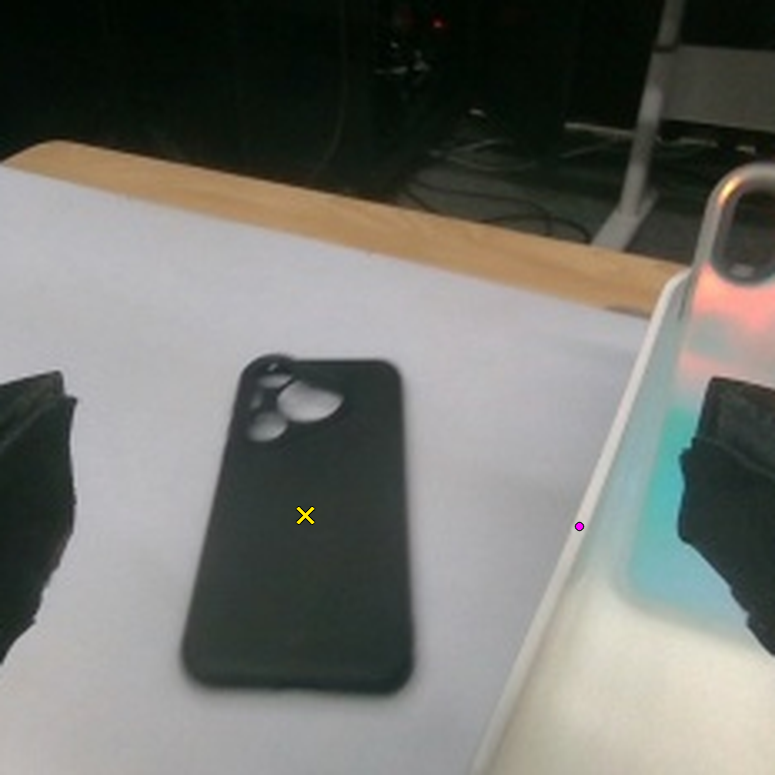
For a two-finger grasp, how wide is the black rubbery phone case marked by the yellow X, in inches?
2.9 inches

